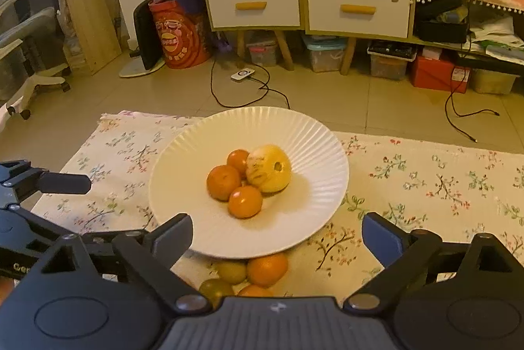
**Question:** If a hand at the photo's centre reaches for the floral-print cloth at (x=456, y=193), does it go left or right?
**Answer:** right

**Question:** If a robot planned a grasp for the yellow fruit at (x=267, y=162) assuming it was the size of the white plate at (x=291, y=214), would it overestimate or underestimate the object's width?
**Answer:** overestimate

**Question:** If a lidar swept both from the same distance, which of the yellow fruit at (x=267, y=162) or the white plate at (x=291, y=214) would it hit with more beams?
**Answer:** the white plate

